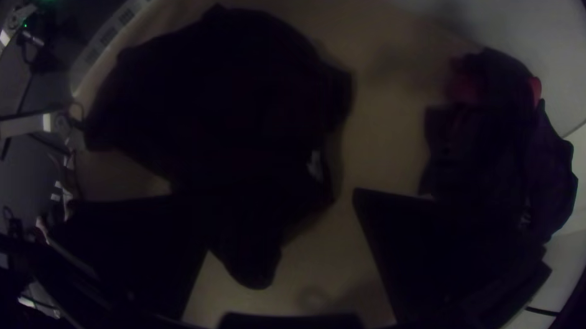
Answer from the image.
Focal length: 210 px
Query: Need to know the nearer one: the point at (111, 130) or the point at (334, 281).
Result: point at (334, 281)
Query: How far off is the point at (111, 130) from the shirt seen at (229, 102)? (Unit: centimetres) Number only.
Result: 25.5
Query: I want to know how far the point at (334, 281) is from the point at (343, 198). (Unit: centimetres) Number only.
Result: 10.6
